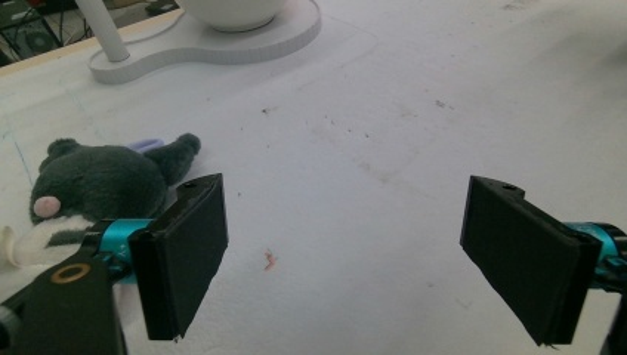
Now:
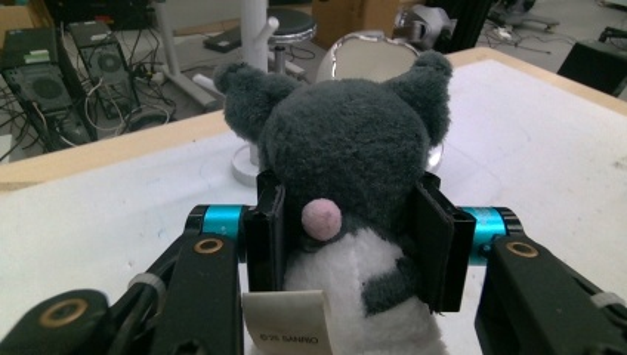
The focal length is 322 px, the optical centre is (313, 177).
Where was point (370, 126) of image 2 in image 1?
moved
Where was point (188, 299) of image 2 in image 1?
on the gripper
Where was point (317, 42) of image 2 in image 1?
out of view
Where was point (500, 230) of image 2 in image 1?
on the gripper
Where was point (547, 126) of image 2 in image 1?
out of view
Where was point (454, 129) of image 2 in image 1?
[342, 4]
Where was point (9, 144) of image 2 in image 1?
out of view
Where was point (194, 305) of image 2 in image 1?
on the gripper
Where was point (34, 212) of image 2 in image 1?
out of view
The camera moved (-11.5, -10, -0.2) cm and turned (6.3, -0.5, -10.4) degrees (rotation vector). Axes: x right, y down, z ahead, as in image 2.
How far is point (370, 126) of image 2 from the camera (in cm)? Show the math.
Match in image 1: it moved, so can't triangulate
Estimated depth ≈ 8.2 cm
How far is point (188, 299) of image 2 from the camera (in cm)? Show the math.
Match in image 1: it moves with the camera, so can't triangulate
Estimated depth ≈ 5.3 cm
